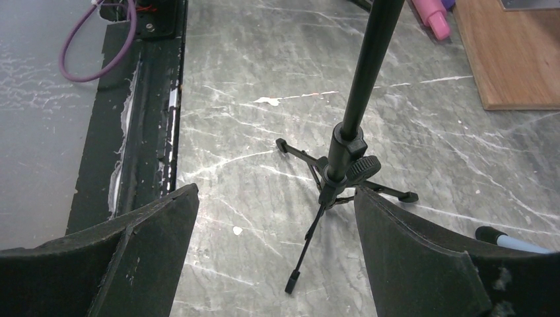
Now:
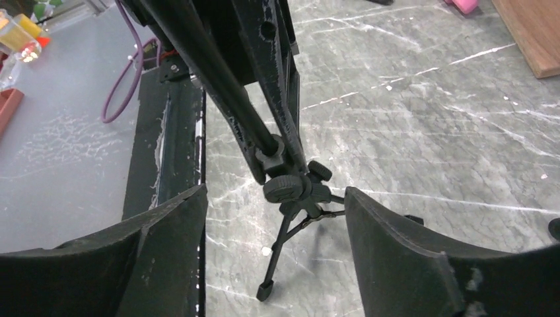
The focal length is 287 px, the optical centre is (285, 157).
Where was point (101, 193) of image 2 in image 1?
[51, 151]
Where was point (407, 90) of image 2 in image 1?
[381, 99]
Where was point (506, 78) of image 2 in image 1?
[461, 105]
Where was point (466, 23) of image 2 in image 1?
[437, 48]
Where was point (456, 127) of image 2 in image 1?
[418, 140]
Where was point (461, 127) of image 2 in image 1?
[422, 141]
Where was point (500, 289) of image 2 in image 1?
on the gripper
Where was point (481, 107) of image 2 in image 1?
[440, 126]
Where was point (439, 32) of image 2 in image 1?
[415, 51]
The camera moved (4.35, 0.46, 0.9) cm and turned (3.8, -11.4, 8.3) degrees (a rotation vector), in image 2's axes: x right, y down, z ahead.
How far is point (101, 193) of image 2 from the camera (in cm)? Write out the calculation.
Match in image 1: (51, 151)
Lens distortion: small
With the camera's turn undone = (51, 151) rotated by (-3.8, 11.4, -8.3) degrees = (135, 196)
Disparity in x = 135 - 101 = 34 px
Pixels from centre = 135 - 285 = -150 px
Depth = (focal length * move right - pixels from centre * move ahead) / disparity = (287 * 4.35 - (-150) * 0.9) / 34 = (1248.45 - (-135)) / 34 = 1383.45 / 34 = 40.7 cm
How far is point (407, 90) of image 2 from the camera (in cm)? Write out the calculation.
Match in image 1: (381, 99)
Lens distortion: small
With the camera's turn undone = (381, 99) rotated by (-3.8, 11.4, -8.3) degrees = (439, 96)
Disparity in x = 439 - 407 = 32 px
Pixels from centre = 439 - 285 = 154 px
Depth = (focal length * move right - pixels from centre * move ahead) / disparity = (287 * 4.35 - 154 * 0.9) / 32 = (1248.45 - 138.6) / 32 = 1109.85 / 32 = 34.7 cm
